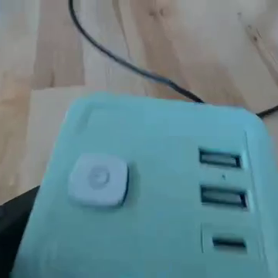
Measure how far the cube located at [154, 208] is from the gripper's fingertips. 4.8 cm from the fingertips.
